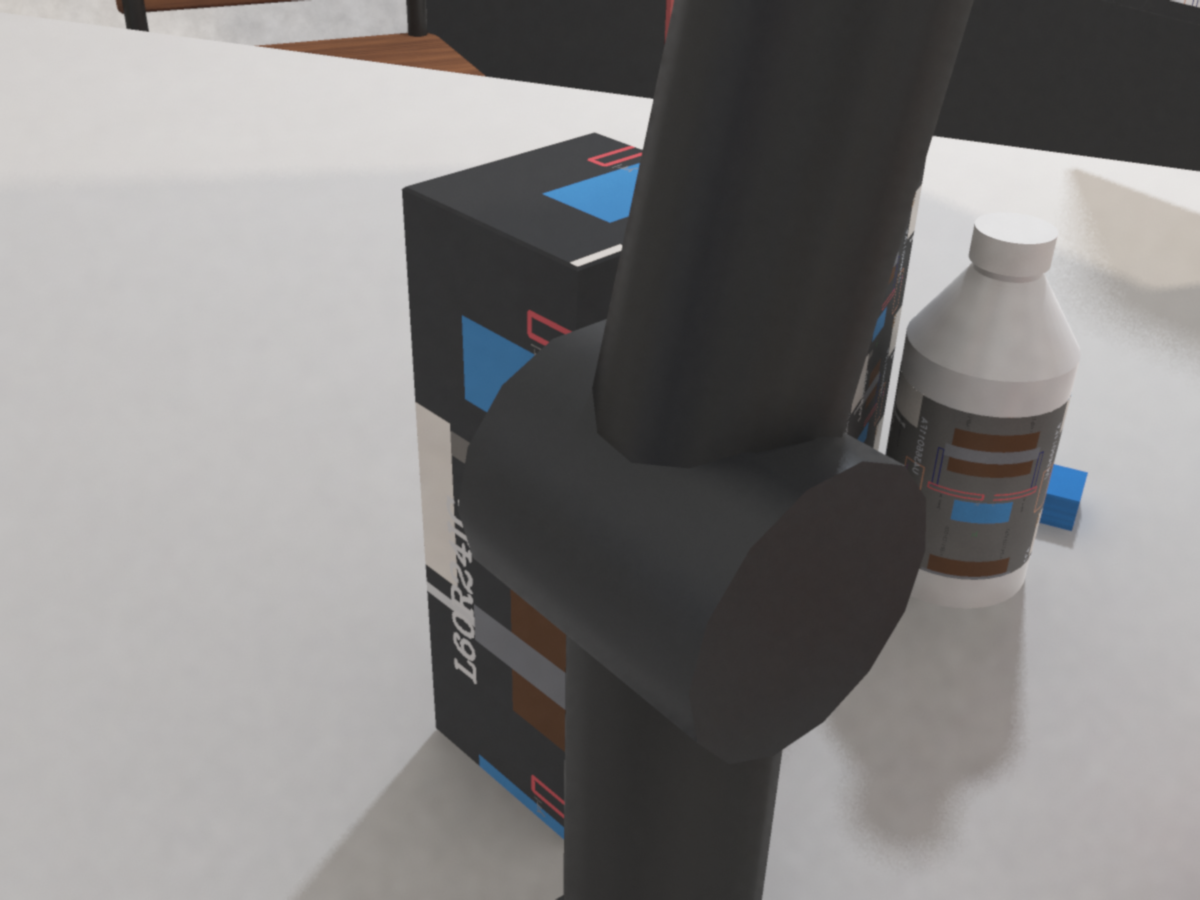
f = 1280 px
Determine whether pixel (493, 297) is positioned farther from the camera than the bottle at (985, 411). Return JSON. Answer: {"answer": false}
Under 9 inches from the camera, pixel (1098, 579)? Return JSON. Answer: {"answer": false}
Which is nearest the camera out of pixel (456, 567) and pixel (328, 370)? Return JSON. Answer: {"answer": "pixel (456, 567)"}
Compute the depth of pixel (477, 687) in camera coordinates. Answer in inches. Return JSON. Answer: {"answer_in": 16.9}
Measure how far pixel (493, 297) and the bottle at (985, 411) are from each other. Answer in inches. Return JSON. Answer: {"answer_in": 8.8}
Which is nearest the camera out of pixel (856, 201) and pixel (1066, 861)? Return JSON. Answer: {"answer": "pixel (856, 201)"}
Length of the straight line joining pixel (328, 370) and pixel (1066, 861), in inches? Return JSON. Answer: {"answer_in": 17.2}
